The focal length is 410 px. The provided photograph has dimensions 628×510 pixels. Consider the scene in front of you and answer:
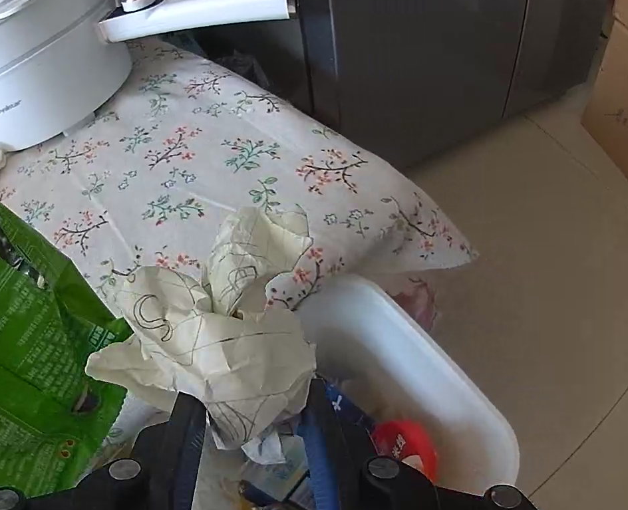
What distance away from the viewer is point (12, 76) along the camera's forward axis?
300 mm

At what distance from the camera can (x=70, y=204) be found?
0.33 metres

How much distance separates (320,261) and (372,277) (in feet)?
0.23

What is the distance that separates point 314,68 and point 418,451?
1.494 feet

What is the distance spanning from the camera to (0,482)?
143mm

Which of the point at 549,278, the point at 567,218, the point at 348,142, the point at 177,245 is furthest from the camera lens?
the point at 567,218

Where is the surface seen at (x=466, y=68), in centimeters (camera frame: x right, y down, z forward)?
(25.0, -29.7, 57.5)

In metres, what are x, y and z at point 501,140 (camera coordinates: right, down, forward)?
(0.401, -0.243, 0.779)

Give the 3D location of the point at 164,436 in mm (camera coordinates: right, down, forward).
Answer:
(-34, 43, 85)

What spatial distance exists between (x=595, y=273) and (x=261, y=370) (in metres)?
0.72

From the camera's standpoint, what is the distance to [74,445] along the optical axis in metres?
0.17

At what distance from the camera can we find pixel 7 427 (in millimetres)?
146

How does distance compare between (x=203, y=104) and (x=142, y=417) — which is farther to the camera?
(x=203, y=104)

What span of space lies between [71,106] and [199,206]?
0.22 m

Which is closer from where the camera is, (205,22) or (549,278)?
(205,22)

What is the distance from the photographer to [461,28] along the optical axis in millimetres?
506

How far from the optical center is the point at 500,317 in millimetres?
571

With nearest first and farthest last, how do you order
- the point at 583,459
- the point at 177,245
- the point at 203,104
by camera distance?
the point at 177,245, the point at 203,104, the point at 583,459

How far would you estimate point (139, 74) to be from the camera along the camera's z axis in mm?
453

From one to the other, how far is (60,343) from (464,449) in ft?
0.99

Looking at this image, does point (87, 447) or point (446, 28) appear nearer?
point (87, 447)

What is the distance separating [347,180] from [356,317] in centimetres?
11.6

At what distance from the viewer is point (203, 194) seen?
12.48 inches
